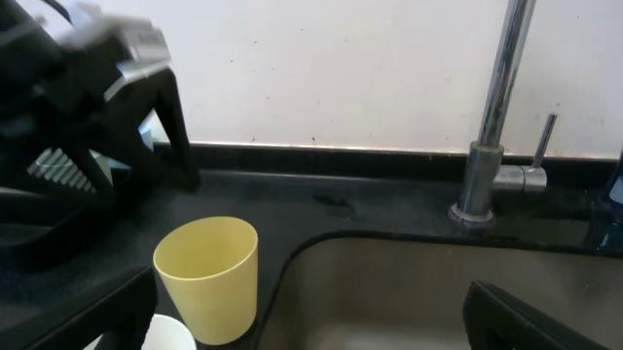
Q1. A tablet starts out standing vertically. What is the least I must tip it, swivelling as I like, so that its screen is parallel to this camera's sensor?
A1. 28°

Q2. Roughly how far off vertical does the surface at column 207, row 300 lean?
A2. 0°

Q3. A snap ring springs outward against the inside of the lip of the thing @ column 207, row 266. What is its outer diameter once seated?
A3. 7.0 centimetres

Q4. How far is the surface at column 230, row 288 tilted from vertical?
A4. 1°

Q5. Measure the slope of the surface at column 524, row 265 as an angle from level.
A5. 58°

